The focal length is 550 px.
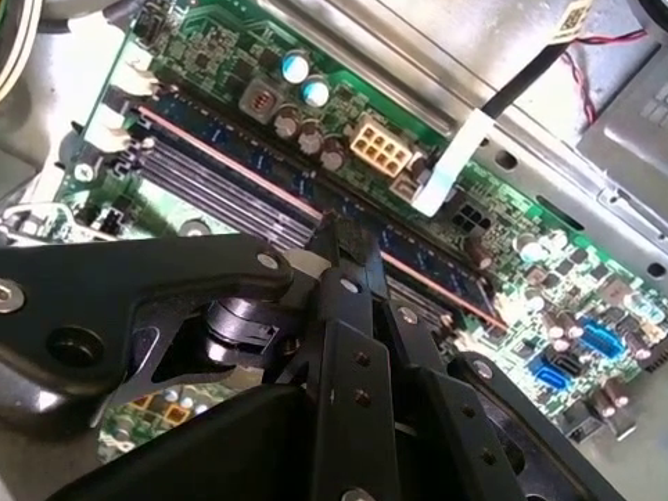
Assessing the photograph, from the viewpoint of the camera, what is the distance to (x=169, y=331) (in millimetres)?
94

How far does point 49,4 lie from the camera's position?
0.175m

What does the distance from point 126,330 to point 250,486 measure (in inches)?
1.07

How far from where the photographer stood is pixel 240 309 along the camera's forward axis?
105mm

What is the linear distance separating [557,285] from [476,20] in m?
0.106

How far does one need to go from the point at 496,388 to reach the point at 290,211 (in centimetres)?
10.4

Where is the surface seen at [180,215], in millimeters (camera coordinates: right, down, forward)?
(-56, -13, 202)

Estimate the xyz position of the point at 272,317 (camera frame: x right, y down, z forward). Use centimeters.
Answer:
(-1.2, 1.3, 10.8)

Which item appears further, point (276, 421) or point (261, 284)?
point (261, 284)

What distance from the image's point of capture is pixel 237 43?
17.4 cm

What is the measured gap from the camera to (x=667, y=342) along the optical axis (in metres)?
0.229

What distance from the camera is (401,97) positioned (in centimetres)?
18.9

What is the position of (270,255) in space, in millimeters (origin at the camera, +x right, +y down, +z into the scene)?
(-13, 1, 116)

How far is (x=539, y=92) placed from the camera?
0.198 metres

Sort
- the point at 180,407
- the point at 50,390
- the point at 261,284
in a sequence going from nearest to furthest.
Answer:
1. the point at 50,390
2. the point at 261,284
3. the point at 180,407

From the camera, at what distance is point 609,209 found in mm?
217

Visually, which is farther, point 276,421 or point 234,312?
point 234,312

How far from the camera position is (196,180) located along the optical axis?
0.623 ft

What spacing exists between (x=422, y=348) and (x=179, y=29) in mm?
125

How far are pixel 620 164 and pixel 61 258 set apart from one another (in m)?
0.167

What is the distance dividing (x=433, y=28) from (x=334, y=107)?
0.145 feet

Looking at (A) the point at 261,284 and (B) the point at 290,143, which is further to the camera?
(B) the point at 290,143

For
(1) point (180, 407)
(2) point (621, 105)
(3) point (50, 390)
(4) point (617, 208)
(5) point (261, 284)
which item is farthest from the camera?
(1) point (180, 407)
